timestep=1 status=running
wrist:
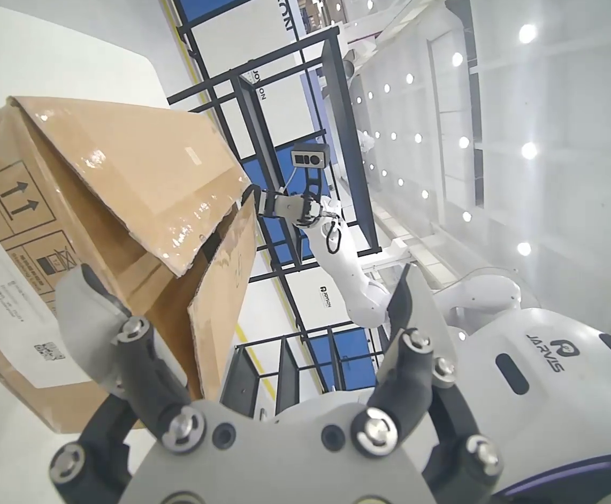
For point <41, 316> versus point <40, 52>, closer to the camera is point <41, 316>.
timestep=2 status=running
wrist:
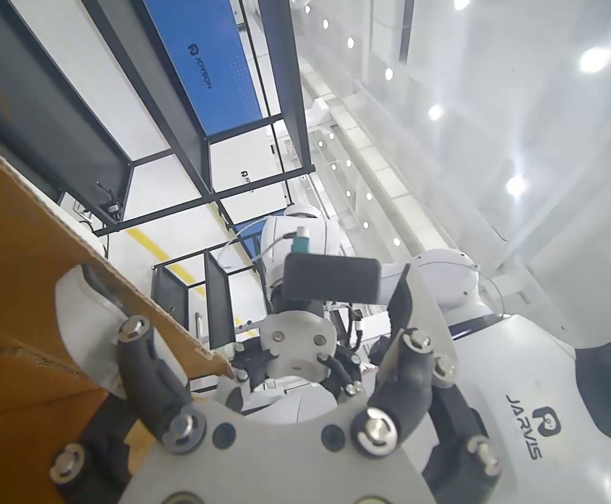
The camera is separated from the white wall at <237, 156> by 2.84m.
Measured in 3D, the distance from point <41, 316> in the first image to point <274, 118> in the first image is 2.95m.
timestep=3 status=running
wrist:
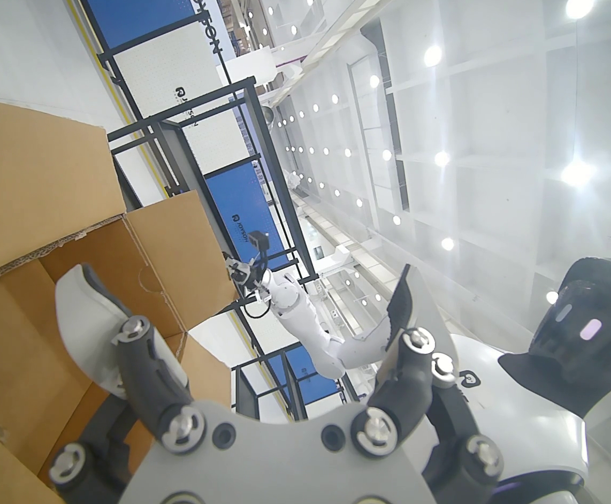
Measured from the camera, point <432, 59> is 4.25m away.
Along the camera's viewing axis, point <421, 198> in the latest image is 5.63m out.
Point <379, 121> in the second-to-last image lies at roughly 5.78m from the camera.
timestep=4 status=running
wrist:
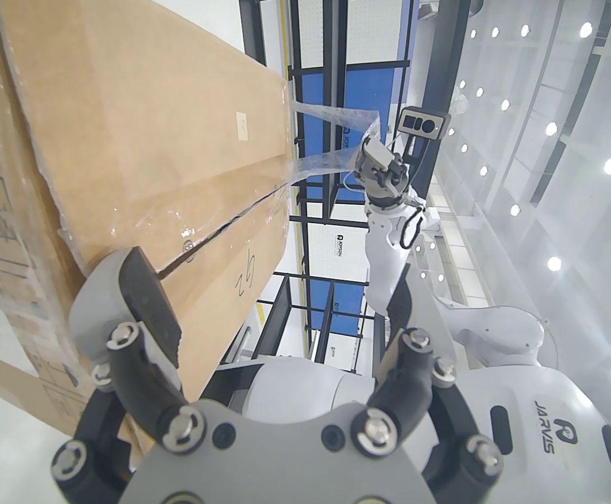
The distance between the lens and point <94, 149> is 0.08m.
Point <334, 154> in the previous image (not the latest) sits 7.35m from the camera.
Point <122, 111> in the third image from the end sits 1.95m from the camera.
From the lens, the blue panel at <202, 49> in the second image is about 1.98m away.
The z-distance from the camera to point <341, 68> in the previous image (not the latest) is 5.88m.
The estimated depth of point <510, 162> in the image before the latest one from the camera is 3.99m.
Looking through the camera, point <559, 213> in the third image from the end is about 3.70m away.
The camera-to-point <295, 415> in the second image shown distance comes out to 0.45m.
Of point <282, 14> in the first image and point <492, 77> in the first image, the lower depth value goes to point <282, 14> in the first image.
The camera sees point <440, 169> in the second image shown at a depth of 5.32m.
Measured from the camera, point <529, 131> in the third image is 3.62m away.
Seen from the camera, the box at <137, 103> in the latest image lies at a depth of 0.10m.
